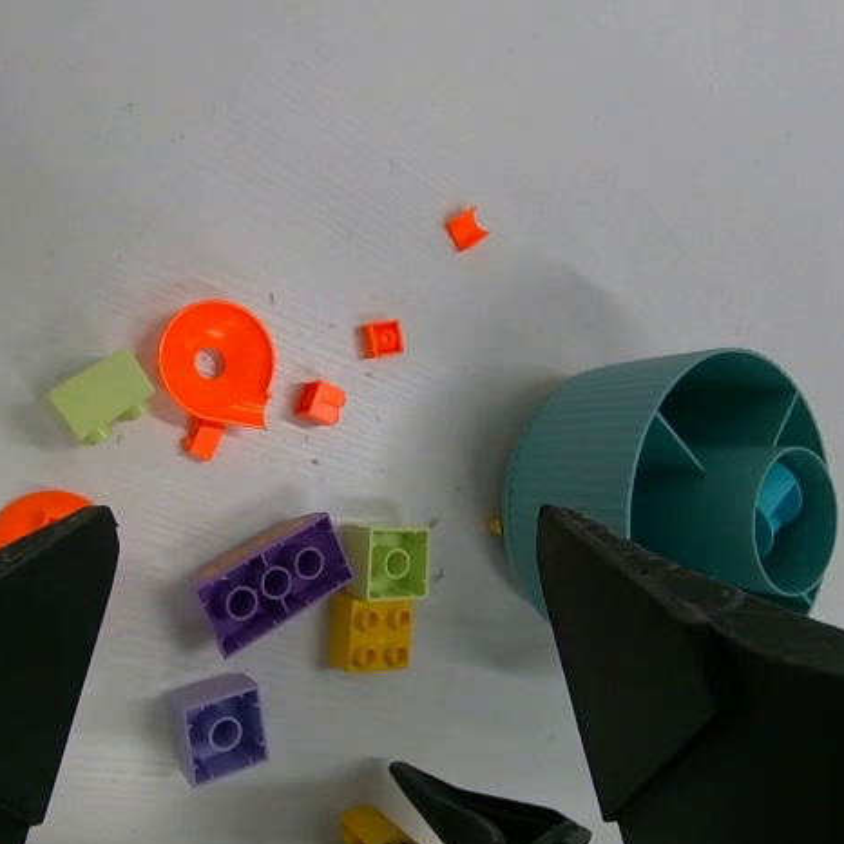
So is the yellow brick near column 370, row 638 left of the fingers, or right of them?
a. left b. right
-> b. right
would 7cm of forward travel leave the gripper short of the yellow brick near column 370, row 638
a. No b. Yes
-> a. No
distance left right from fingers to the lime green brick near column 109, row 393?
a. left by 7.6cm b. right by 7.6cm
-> a. left by 7.6cm
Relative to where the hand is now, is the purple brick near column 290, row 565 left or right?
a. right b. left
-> b. left
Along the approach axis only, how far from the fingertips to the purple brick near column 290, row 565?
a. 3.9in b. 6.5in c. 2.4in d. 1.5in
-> c. 2.4in
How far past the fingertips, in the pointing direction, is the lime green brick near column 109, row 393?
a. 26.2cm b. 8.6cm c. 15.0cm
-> b. 8.6cm
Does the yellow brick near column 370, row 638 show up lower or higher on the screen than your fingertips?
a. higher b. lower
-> b. lower
